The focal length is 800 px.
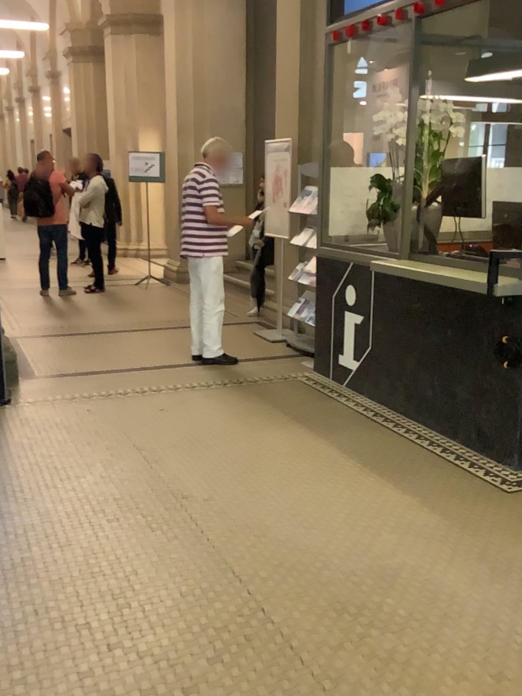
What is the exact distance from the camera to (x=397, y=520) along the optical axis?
141 inches

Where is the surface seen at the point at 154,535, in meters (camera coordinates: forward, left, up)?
(3.40, 0.45, -0.80)

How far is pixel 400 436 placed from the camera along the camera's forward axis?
4754mm

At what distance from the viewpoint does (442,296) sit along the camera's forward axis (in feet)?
15.4

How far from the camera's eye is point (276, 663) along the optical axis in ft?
8.16

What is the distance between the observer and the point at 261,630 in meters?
2.68

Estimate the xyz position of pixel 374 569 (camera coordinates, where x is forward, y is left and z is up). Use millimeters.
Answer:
(3110, -446, -869)

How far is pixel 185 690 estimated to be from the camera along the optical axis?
7.71 ft

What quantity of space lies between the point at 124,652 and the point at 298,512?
51.1 inches

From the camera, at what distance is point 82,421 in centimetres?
492

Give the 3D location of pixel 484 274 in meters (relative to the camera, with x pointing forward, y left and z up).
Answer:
(4.09, -1.13, 0.37)

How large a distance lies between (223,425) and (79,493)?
1252mm

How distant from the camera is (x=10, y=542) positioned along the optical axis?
10.8 feet

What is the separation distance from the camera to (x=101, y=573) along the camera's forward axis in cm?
305
